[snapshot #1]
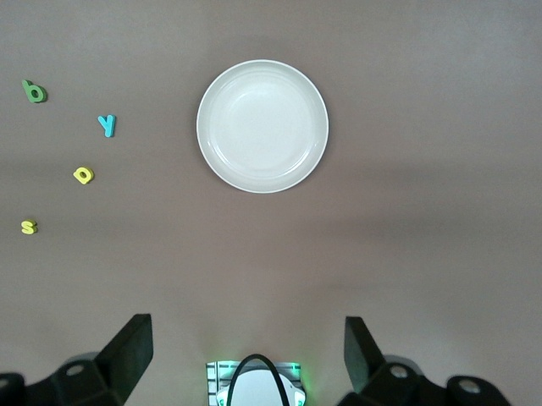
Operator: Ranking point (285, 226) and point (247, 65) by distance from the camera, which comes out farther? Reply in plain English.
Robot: point (285, 226)
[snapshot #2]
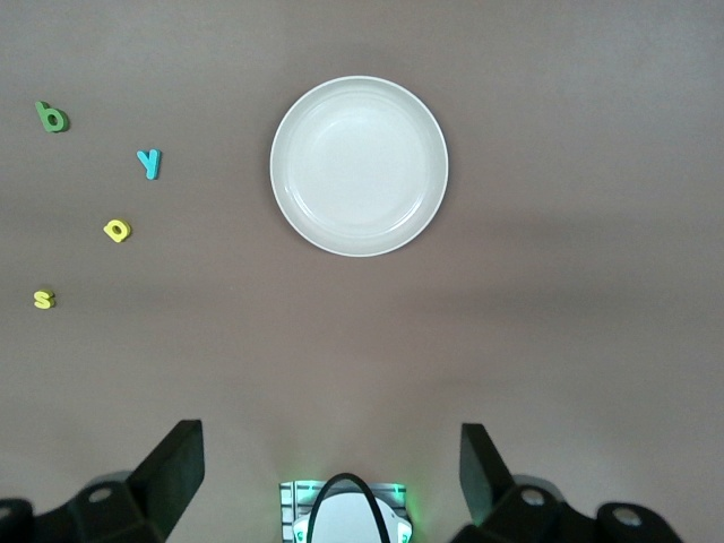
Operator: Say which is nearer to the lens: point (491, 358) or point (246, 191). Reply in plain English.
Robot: Point (246, 191) is closest.
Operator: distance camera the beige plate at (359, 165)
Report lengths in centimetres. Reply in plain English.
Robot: Around 50.4 centimetres.
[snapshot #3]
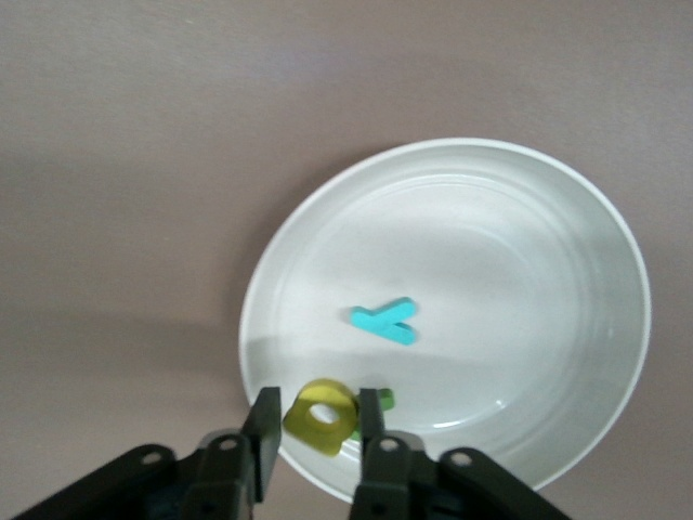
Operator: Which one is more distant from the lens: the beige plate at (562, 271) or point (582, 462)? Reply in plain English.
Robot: Point (582, 462) is further away.
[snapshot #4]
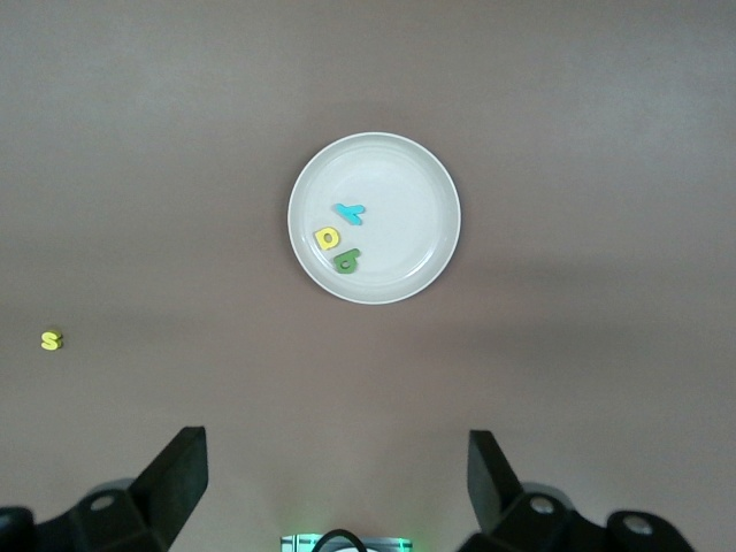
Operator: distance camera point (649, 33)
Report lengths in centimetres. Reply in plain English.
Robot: That's 48.4 centimetres.
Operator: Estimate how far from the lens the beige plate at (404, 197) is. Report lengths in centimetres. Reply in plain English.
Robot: 52.3 centimetres, roughly.
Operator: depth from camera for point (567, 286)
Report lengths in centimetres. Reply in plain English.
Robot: Estimated at 56.0 centimetres.
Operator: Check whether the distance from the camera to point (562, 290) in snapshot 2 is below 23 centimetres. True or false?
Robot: false
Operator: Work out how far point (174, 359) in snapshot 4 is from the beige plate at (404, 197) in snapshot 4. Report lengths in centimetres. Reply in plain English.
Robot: 36.3 centimetres or so.
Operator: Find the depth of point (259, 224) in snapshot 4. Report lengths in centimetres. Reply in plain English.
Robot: Roughly 53.5 centimetres from the viewpoint.
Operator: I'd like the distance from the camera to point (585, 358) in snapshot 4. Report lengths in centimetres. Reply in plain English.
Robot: Estimated at 58.7 centimetres.
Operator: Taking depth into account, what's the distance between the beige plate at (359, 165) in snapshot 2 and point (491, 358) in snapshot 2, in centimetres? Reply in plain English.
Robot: Roughly 31.3 centimetres.
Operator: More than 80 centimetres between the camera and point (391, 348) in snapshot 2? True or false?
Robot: false
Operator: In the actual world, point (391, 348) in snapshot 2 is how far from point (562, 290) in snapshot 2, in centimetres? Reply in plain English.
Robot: I'd say 23.5 centimetres.
